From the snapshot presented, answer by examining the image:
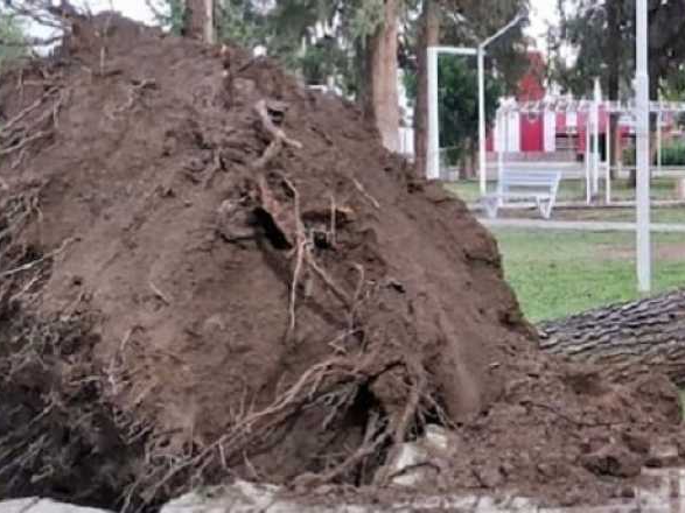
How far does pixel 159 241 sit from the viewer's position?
7.17 m

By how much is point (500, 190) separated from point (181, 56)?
2576 cm

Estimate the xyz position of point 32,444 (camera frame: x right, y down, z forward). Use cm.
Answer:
(-141, 85, 751)

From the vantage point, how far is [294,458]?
23.1 feet

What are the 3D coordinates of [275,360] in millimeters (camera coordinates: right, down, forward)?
(-282, 444, 7058)

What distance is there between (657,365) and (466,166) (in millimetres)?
55601

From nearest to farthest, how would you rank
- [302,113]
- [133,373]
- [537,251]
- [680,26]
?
[133,373] → [302,113] → [537,251] → [680,26]

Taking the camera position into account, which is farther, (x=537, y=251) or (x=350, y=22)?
(x=350, y=22)

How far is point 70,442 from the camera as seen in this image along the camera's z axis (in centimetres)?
726

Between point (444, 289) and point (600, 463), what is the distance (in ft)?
4.22

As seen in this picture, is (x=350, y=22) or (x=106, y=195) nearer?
(x=106, y=195)

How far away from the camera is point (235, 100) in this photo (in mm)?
7904

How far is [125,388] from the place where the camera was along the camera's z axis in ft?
21.9

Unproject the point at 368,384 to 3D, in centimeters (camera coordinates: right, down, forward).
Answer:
(11, 54, 700)

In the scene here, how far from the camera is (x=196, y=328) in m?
6.93

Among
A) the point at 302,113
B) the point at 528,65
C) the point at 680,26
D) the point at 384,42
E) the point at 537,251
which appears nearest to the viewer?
the point at 302,113

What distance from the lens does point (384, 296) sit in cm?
720

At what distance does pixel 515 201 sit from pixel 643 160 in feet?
58.0

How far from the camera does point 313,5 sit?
41807 millimetres

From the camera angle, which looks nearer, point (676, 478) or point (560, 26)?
point (676, 478)

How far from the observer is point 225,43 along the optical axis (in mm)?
8691

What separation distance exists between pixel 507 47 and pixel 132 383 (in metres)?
46.4

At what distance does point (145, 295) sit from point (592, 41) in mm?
40899
